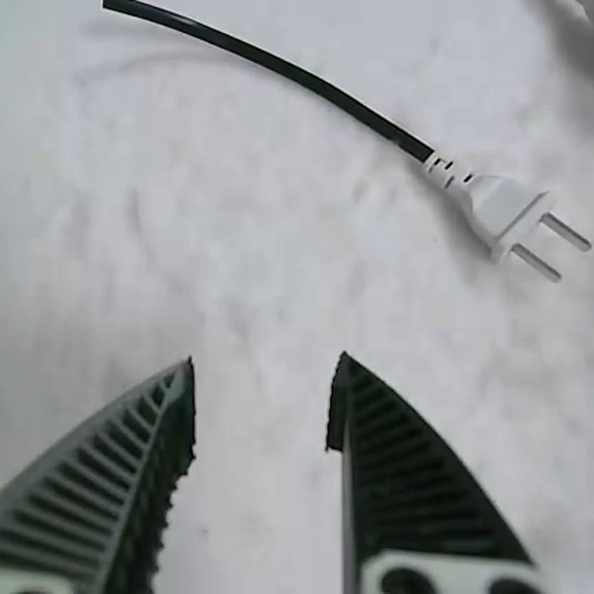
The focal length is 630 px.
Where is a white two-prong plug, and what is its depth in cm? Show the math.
Location: (503, 211)
Edges: (476, 233), (531, 189)
Apparent size = √((531 - 476)² + (233 - 189)²) = 70 px
Actual size ≈ 2.0 cm
Depth = focal length · actual size / apparent size = 630 · 2.0 / 70 = 18.0 cm
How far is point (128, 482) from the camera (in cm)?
9.4
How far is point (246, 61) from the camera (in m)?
0.226
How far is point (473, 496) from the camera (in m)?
0.089
